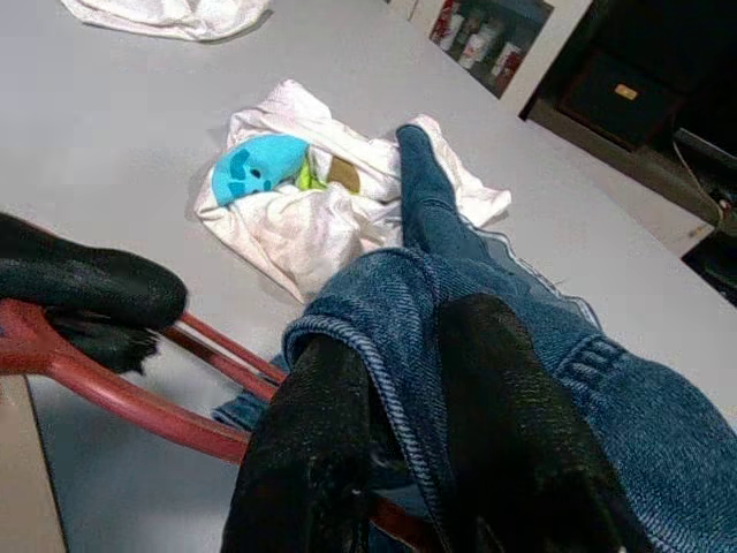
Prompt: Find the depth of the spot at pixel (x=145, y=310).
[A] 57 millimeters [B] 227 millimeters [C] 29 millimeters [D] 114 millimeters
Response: D

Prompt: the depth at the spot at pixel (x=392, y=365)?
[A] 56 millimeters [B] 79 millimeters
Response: B

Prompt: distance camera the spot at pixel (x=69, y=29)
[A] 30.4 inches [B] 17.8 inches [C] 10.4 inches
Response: B

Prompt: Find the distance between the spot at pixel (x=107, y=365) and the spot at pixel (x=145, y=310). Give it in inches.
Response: 0.6 inches

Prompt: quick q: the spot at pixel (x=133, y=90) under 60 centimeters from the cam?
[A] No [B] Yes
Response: B

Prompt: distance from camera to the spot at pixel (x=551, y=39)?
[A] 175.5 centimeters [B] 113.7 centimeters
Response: B

